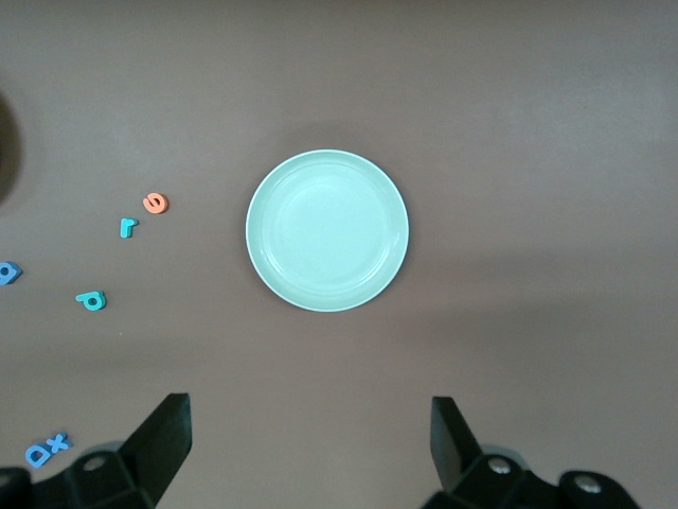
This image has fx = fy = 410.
* **fingertip-to-blue plate @ <328, 228> distance:** 370 millimeters
